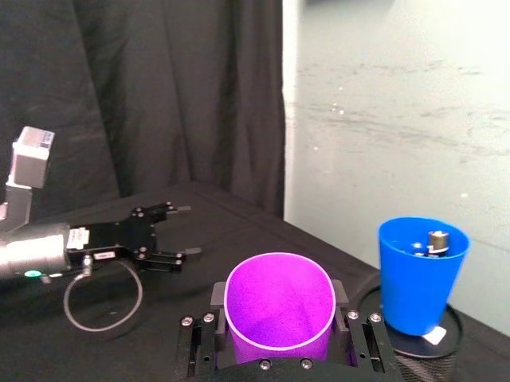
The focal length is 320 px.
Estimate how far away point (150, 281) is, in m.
0.491
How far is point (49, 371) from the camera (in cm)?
34.8
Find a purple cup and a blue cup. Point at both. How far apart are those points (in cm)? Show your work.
Purple cup: pixel (280, 302), depth ≈ 17.0 cm
Blue cup: pixel (417, 282), depth ≈ 22.4 cm
Difference in the image plane ≈ 10.3 cm
Depth difference = 22.4 - 17.0 = 5.4 cm
Straight-line distance = sqrt(difference in the image plane^2 + depth difference^2) = sqrt(10.3^2 + 5.4^2) = 11.6 cm
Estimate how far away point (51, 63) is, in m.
0.645
